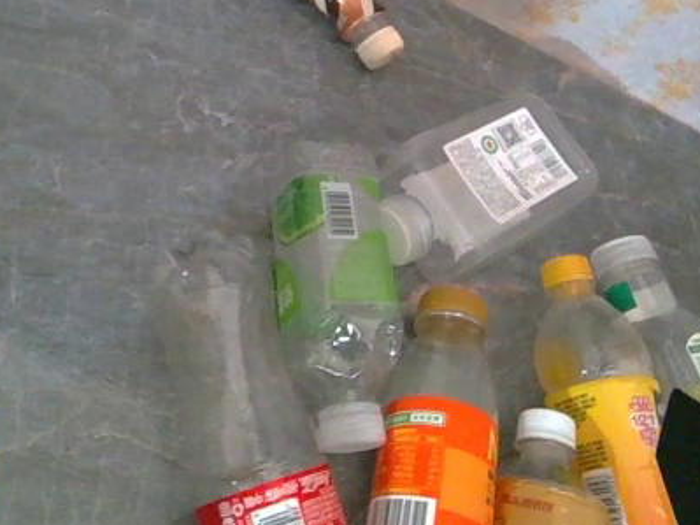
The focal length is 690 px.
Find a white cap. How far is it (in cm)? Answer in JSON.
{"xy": [351, 427], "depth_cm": 32.6}
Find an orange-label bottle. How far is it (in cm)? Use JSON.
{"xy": [430, 518], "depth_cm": 29.8}
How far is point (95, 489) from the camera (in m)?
0.310
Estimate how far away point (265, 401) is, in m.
0.306
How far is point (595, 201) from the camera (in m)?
0.527
